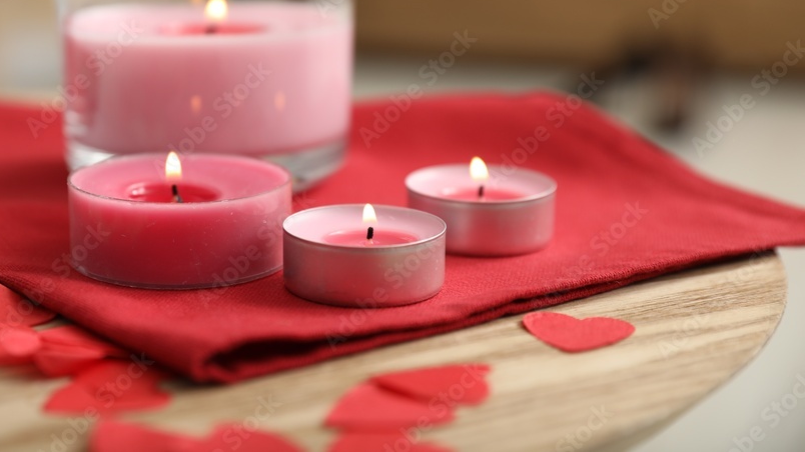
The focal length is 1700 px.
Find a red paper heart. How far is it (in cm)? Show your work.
Location: (383, 410)
Opposite edges: (332, 409), (453, 412)
Apparent span = sqrt((453 - 332)^2 + (412 - 409)^2) = 121 px
Actual span: about 2.6 cm
Depth = focal length * actual span / apparent span = 1700 * 2.6 / 121 = 36.5 cm
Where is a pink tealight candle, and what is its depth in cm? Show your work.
Location: (178, 219)
Opposite edges: (70, 223), (288, 213)
Apparent span = sqrt((288 - 70)^2 + (223 - 213)^2) = 218 px
Actual span: about 5.5 cm
Depth = focal length * actual span / apparent span = 1700 * 5.5 / 218 = 42.9 cm
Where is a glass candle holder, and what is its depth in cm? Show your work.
Location: (210, 56)
Opposite edges: (66, 50), (351, 65)
Apparent span = sqrt((351 - 66)^2 + (65 - 50)^2) = 285 px
Actual span: about 8.4 cm
Depth = focal length * actual span / apparent span = 1700 * 8.4 / 285 = 50.1 cm
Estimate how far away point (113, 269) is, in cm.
42.7
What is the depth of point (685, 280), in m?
0.44
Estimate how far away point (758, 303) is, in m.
0.42
